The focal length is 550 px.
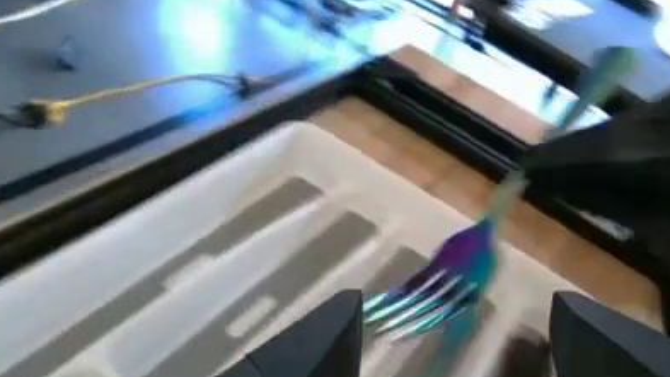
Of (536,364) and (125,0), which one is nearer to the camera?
(536,364)

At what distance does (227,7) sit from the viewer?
3.020 meters

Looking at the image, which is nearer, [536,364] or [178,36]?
[536,364]

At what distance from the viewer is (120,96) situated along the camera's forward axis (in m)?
2.227

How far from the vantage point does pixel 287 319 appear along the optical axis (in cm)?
38.9

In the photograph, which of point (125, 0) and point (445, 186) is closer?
point (445, 186)

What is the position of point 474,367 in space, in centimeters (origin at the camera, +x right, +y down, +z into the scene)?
(10.5, 13.5, 39.8)

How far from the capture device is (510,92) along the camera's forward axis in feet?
2.302

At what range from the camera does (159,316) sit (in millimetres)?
338

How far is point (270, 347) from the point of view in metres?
0.078

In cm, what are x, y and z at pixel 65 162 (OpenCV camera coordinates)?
(-86.5, -7.8, 188.9)

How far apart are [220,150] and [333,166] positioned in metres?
0.105

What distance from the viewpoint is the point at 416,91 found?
2.071 feet

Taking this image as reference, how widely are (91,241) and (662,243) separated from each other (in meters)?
0.315

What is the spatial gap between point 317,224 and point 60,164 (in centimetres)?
165.4

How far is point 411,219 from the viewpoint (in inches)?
18.64

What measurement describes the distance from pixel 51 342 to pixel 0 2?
257.3cm
